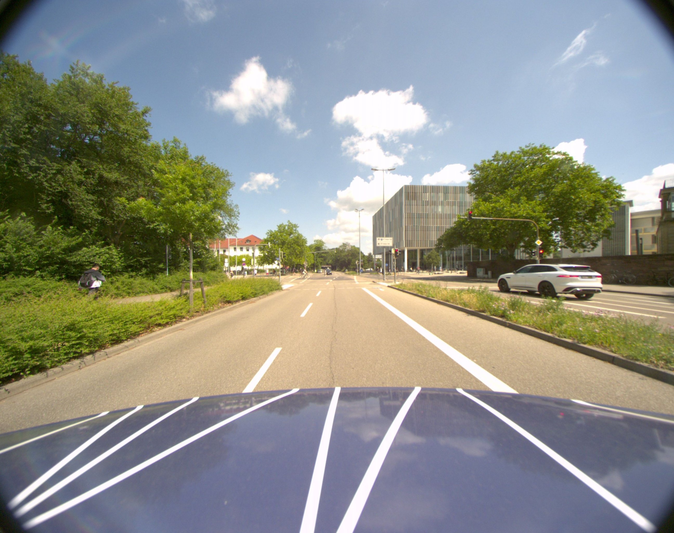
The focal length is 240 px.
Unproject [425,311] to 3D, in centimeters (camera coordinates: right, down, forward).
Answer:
(317, 151, 856)

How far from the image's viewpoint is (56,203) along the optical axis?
11.6m

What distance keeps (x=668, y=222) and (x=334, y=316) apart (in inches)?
1515

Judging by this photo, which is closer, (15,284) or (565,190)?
(15,284)

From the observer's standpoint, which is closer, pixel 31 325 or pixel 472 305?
pixel 31 325

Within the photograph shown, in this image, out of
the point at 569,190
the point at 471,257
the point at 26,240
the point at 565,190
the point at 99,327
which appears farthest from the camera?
the point at 471,257

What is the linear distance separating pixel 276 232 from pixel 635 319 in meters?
52.1

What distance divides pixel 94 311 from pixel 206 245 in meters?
17.3

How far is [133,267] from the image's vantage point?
588 inches

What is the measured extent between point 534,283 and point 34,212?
23.9 metres

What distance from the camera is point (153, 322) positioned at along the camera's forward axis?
6079mm

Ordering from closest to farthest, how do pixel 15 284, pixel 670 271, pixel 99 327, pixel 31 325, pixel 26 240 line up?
pixel 31 325 < pixel 99 327 < pixel 15 284 < pixel 26 240 < pixel 670 271

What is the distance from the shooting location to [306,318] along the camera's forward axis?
8.07 metres

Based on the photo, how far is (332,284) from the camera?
2524 centimetres

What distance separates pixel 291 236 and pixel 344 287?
119 feet

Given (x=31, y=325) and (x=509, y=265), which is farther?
(x=509, y=265)

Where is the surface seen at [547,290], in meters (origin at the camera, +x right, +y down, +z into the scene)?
(9.88, 1.02, 11.17)

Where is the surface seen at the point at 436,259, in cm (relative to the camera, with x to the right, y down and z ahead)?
(2488, -232, 5964)

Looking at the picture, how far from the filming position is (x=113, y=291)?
37.8 ft

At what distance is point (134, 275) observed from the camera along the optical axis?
1394 centimetres

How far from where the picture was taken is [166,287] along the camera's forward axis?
14.6m

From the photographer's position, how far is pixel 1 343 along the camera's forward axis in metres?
3.21

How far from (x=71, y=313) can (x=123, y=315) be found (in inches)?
29.7
